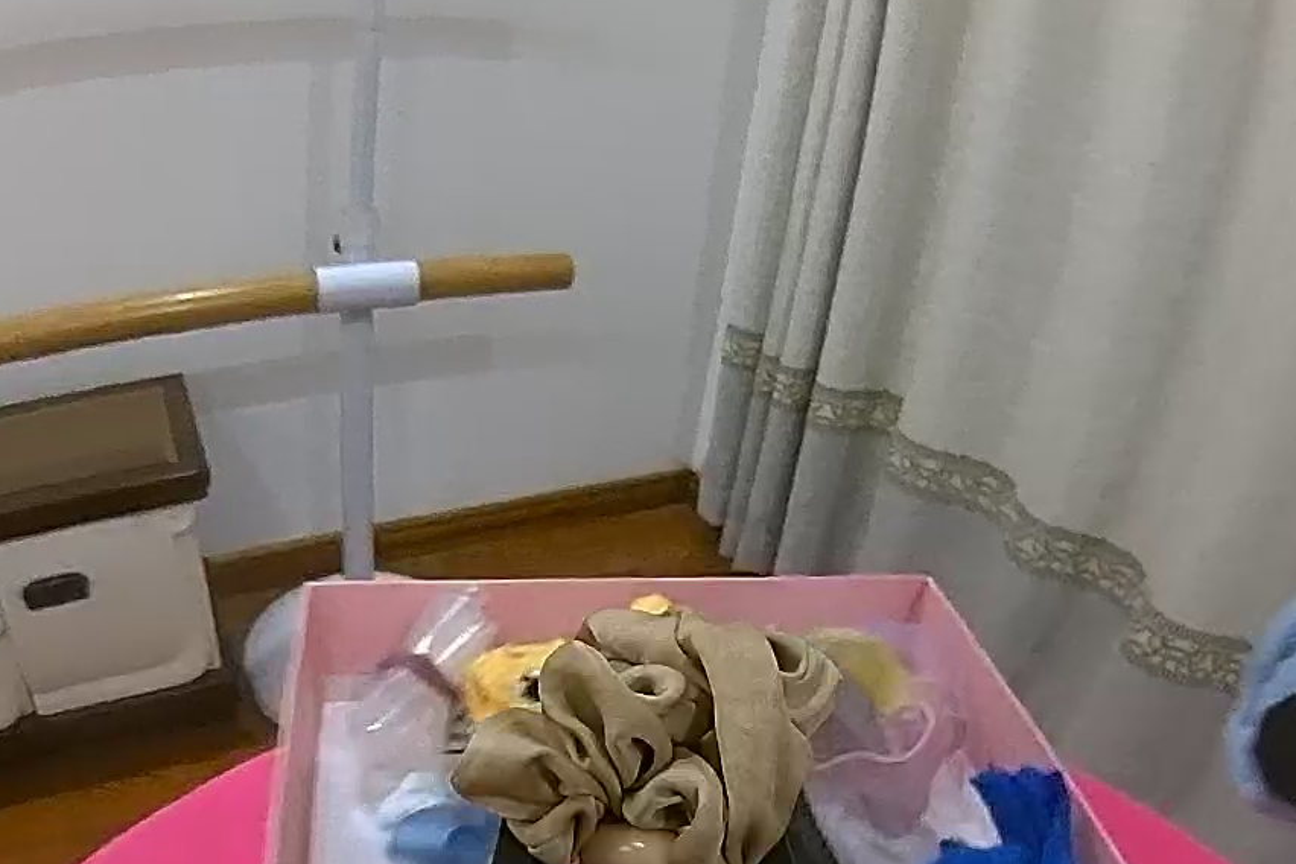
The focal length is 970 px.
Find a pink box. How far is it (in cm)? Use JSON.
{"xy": [356, 624], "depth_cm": 40.8}
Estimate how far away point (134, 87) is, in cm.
107.1
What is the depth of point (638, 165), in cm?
156.4
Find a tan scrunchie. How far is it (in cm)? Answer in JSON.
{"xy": [660, 755], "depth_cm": 10.5}
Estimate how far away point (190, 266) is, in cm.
126.7
